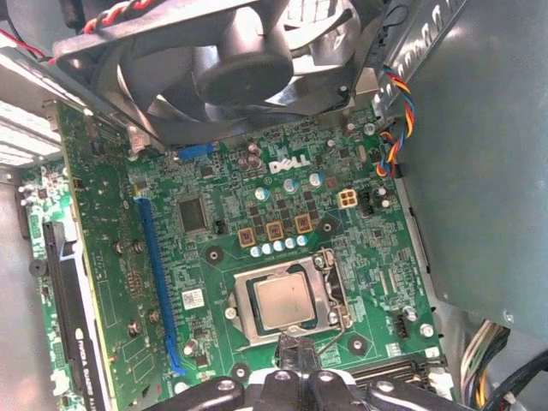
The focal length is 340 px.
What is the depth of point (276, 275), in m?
0.21
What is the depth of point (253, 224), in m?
0.22
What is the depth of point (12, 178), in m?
0.23
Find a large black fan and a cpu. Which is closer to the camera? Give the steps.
Large black fan: at (230, 64), depth ≈ 11.2 cm
Cpu: at (282, 300), depth ≈ 20.9 cm
Depths: 11.2 < 20.9
Closer: large black fan
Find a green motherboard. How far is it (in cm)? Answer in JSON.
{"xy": [256, 206], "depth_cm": 22.2}
